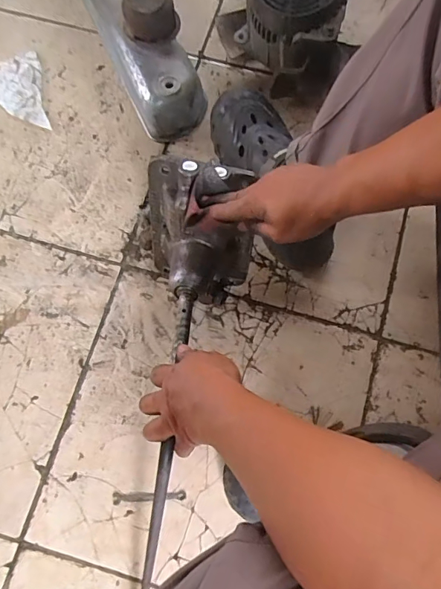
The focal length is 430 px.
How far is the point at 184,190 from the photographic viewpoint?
0.495 meters

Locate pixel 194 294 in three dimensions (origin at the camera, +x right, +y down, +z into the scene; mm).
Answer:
(-30, 0, 516)

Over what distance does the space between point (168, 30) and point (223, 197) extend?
330mm

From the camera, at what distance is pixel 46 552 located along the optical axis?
57.4cm

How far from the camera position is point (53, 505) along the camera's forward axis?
1.930ft

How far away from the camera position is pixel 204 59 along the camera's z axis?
2.550 ft

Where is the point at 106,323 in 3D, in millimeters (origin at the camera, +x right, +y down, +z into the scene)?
(-169, 44, 654)

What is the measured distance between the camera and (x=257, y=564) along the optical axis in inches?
9.43

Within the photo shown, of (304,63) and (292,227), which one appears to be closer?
(292,227)

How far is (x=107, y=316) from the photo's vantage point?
0.658 meters

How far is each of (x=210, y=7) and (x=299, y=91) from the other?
0.266 meters

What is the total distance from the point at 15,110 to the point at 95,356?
1.461 ft

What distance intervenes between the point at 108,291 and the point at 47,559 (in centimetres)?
37.1

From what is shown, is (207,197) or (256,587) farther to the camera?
(207,197)

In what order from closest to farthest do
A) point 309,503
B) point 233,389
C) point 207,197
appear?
point 309,503 < point 233,389 < point 207,197

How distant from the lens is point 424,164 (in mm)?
309

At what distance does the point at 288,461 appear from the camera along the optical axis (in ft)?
0.815

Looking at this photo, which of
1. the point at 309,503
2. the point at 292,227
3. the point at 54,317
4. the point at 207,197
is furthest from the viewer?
the point at 54,317

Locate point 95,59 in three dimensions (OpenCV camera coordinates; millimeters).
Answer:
(-217, -410, 784)

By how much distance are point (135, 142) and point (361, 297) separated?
17.41 inches

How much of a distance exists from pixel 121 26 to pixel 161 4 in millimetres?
87

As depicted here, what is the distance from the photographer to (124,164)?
0.722 metres
